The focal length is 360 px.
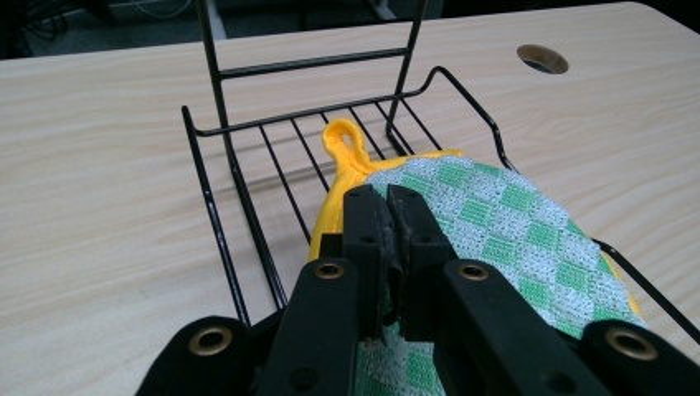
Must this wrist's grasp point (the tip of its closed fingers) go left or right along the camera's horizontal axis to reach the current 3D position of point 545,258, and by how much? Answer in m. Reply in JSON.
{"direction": "right", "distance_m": 0.057}

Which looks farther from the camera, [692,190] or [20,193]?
[692,190]

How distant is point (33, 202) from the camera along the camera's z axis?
18.5 cm

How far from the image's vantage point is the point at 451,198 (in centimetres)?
13.1

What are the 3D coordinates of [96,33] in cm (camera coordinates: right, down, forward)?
(-91.0, -59.1, 127.4)

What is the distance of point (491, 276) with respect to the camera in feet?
0.228

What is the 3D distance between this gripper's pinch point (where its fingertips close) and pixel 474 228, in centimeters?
3.6

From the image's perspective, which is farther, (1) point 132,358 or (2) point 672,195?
(2) point 672,195

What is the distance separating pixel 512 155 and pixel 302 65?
0.162 m

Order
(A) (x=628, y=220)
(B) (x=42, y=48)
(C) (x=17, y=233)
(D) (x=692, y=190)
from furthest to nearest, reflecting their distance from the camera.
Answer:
(B) (x=42, y=48), (D) (x=692, y=190), (A) (x=628, y=220), (C) (x=17, y=233)

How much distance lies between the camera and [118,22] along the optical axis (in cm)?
132.9

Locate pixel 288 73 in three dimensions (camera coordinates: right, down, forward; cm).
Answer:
(-4.8, -9.6, 27.6)

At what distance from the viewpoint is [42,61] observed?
0.817 ft

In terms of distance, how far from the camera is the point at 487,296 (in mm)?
64

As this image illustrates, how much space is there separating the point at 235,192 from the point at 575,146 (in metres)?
0.246

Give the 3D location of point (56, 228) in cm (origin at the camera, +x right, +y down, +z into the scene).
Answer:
(-14.7, 1.5, 17.8)

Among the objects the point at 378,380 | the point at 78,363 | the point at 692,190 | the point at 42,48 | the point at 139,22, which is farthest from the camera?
the point at 139,22

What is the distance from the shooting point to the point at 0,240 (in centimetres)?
17.1

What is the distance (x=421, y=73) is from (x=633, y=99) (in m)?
0.196

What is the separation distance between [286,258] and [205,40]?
0.351 ft

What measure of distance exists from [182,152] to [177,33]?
1.378 meters

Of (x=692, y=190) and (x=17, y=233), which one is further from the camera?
(x=692, y=190)

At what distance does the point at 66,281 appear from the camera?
0.536 ft

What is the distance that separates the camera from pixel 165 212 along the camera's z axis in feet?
0.628

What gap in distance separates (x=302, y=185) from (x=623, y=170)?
0.232 m

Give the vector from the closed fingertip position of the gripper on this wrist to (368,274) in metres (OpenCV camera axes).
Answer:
(-0.005, 0.010, -0.034)

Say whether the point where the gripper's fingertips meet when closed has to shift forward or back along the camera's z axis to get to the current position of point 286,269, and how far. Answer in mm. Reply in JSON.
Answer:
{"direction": "forward", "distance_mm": 67}
